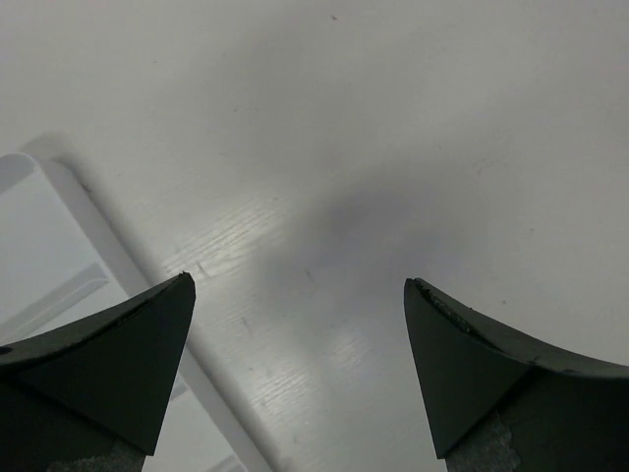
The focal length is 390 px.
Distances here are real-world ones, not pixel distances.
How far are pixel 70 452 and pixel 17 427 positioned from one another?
1.9cm

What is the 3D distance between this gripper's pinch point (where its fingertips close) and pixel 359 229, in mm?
166

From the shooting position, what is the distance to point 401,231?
30.9 cm

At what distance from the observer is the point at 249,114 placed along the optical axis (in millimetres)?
301

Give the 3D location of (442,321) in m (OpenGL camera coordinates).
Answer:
(0.037, -0.023, -0.108)

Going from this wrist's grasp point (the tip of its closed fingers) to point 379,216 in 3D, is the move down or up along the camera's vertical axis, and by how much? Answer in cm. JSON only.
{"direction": "up", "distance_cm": 3.5}

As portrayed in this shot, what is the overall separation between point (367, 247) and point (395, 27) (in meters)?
0.177

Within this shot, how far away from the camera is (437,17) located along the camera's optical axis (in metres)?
0.305

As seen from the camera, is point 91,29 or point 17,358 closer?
point 17,358

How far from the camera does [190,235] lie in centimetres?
30.2

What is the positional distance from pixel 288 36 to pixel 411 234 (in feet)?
0.604

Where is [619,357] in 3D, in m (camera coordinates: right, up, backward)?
(0.258, -0.100, -0.320)

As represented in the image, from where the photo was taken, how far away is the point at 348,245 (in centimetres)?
30.8

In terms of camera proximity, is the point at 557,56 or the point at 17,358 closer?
the point at 17,358

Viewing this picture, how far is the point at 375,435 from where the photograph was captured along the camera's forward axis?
314mm

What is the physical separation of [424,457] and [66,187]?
35.0 cm

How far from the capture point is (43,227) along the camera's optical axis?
0.295 metres

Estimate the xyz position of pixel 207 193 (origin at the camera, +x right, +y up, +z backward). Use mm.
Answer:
(-83, 35, -302)

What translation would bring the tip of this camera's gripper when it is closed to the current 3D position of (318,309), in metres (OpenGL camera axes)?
(0.010, -0.039, -0.159)

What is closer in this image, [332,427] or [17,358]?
[17,358]

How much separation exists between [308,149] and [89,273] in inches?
7.72

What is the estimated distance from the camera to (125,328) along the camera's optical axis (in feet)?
0.321

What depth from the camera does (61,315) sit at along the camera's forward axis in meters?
0.297

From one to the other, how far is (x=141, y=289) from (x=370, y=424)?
0.691ft

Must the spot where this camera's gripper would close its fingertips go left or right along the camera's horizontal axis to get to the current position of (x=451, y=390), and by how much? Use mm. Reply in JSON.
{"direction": "right", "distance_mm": 42}
